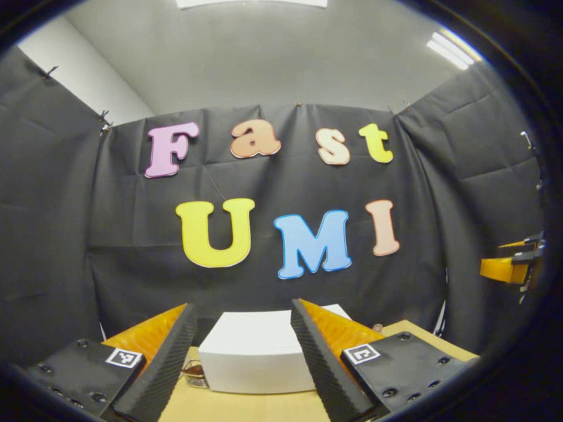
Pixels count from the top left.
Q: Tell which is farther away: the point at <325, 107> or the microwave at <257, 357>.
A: The more distant is the point at <325, 107>.
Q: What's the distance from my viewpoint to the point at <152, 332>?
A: 8.1 cm from the camera.
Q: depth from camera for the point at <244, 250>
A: Close to 84.6 cm.
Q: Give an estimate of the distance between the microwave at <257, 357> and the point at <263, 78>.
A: Just about 276.0 cm.
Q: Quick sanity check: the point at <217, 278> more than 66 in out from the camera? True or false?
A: False
